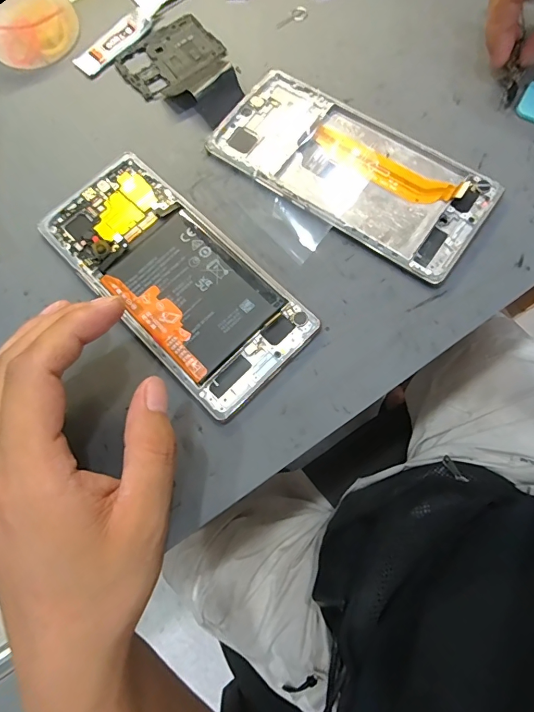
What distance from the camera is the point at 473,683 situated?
23.0cm

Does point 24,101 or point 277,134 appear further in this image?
point 24,101

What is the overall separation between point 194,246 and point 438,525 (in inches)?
12.31

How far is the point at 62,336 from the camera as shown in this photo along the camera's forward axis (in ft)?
0.491

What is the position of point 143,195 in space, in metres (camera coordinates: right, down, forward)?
(-0.072, -0.093, 0.240)

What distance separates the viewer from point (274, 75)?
25.5cm

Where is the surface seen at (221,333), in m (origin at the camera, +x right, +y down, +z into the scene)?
(-0.023, -0.012, 0.213)

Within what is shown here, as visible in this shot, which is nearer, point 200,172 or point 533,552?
point 200,172

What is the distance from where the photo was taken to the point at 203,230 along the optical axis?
23.0 cm

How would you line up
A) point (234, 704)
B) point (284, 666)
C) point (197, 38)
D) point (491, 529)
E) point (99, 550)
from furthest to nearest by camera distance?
1. point (234, 704)
2. point (284, 666)
3. point (491, 529)
4. point (197, 38)
5. point (99, 550)

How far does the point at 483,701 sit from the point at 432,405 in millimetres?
335

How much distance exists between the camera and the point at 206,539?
464mm

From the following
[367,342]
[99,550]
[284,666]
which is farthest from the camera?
[284,666]

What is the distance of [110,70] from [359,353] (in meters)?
0.250

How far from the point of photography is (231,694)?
51.8 cm

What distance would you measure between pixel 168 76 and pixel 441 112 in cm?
17.4

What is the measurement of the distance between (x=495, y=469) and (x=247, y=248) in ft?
1.259

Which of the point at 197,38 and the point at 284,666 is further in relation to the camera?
the point at 284,666

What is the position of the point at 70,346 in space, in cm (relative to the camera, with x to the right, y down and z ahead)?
(-7.1, -0.3, 15.2)

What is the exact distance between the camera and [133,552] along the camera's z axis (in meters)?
0.150

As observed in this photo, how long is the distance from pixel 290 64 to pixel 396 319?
0.185m

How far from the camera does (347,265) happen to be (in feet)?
0.740

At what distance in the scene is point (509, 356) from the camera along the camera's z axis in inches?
18.96
